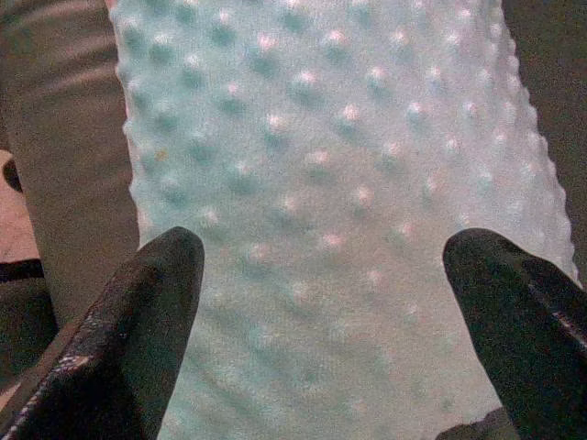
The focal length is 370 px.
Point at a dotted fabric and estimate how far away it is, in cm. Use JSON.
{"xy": [325, 137], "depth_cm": 12.6}
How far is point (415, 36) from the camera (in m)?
0.134
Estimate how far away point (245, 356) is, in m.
0.131
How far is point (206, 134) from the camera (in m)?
0.129
